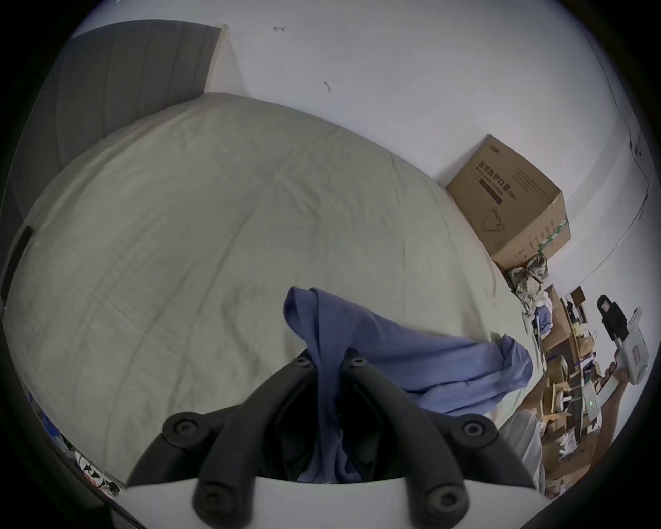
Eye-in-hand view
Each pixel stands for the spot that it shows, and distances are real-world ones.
distance from the spot at pixel x=232, y=115 to the spot at pixel x=408, y=141 is roughly 34.8 in
Along the camera's viewing axis, the spot at pixel x=195, y=155 is 10.6 in out.
The 3D distance between the spot at pixel x=212, y=151 and the spot at pixel x=480, y=135 comes to 52.9 in.
Looking through the camera, the spot at pixel x=232, y=115 is about 17.5 in away.
The spot at pixel x=329, y=404 sits 3.2 in from the camera.
The straight-line distance between the spot at pixel x=195, y=155 and the spot at pixel x=329, y=404 is 16.6 in.
The range from the camera to the spot at pixel x=408, y=141 is 34.6 in.
